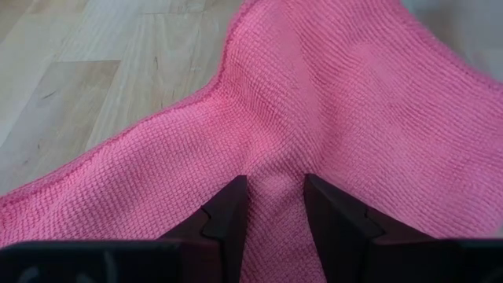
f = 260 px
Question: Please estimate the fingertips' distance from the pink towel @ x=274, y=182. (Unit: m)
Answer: 0.006 meters

